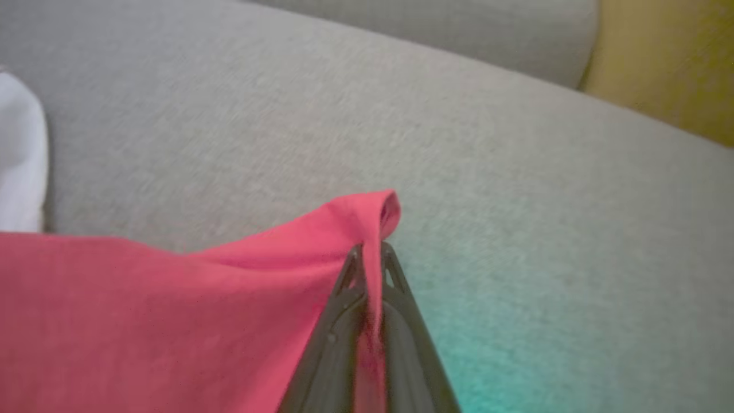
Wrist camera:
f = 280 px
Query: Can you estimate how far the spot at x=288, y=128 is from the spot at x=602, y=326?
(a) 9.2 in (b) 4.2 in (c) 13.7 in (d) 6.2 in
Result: d
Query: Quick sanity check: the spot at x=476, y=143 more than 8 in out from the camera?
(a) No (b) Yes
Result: a
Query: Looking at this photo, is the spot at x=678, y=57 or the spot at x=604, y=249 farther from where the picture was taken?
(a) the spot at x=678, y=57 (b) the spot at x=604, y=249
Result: a
